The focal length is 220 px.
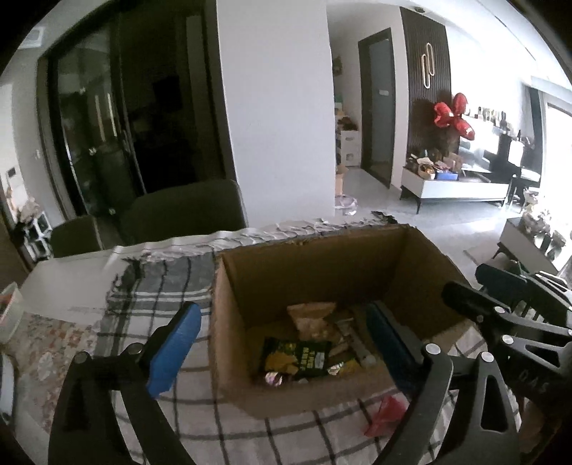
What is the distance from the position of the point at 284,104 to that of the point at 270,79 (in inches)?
6.70

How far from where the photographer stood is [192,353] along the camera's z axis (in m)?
0.280

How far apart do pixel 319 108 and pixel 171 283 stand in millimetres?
1135

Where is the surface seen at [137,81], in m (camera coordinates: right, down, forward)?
(-0.932, -1.033, 0.880)

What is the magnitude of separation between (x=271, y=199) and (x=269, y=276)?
113.4 cm

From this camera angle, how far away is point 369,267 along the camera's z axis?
0.881ft

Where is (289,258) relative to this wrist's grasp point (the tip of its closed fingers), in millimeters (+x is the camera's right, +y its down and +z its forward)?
(7, -19, 107)

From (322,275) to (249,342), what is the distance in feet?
0.453

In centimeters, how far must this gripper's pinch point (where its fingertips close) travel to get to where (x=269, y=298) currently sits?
14.7

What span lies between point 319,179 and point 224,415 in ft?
4.225

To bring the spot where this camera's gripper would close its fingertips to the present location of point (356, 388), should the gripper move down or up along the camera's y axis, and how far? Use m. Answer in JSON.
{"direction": "down", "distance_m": 0.093}

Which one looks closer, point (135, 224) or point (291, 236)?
point (291, 236)

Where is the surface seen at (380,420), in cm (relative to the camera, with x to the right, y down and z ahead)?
(11.2, 20.4, 17.2)

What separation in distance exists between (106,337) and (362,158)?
3.620 m

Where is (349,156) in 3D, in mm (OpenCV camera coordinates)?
(1037, -1368, 3168)

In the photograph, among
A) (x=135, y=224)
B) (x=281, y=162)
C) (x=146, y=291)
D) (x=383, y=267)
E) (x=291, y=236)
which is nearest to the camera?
(x=383, y=267)

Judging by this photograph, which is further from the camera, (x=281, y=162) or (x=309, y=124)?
(x=281, y=162)

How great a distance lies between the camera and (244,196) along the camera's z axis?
1303mm

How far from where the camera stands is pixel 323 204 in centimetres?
140.9

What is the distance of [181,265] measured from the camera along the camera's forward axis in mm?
451

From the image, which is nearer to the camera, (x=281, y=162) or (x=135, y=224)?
(x=135, y=224)

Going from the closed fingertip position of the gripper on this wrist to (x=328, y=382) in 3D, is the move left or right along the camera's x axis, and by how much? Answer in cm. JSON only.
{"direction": "right", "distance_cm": 2.9}

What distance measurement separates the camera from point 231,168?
1.193 metres

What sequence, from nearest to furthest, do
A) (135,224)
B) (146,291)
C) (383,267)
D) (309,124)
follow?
(383,267)
(146,291)
(135,224)
(309,124)

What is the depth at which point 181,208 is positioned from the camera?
1.888ft

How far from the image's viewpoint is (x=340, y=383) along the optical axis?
127 millimetres

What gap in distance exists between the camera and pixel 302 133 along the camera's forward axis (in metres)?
1.123
